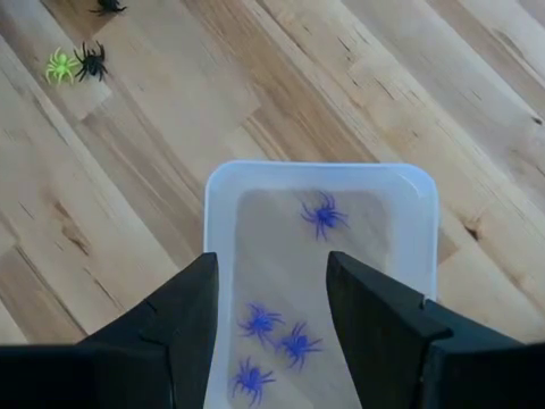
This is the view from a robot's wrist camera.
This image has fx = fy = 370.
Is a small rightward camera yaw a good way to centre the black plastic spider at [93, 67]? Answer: no
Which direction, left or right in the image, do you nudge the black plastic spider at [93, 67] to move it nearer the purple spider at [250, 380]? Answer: right
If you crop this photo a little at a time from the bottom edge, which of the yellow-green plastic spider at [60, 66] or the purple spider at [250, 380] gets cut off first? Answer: the purple spider
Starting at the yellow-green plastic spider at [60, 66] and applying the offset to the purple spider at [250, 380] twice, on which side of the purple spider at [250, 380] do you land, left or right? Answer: right
